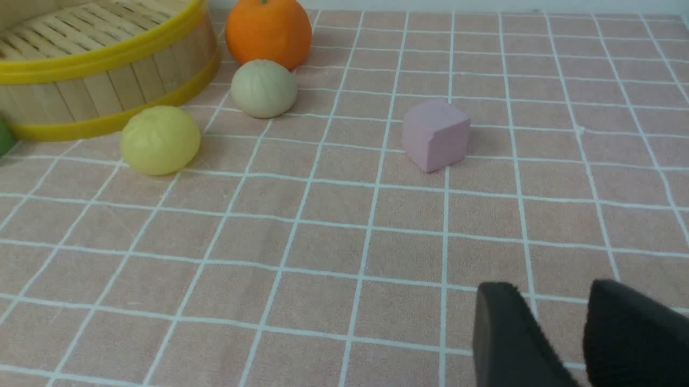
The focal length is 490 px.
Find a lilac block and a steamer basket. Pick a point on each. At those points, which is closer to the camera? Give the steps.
Lilac block: at (436, 134), depth ≈ 32.6 cm
Steamer basket: at (107, 81), depth ≈ 37.5 cm
Comparison: 32.6 < 37.5
Answer: lilac block
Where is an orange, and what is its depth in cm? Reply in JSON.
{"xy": [268, 33], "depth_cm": 42.3}
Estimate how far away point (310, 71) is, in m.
0.462
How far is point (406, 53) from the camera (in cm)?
47.4
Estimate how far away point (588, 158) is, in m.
0.347
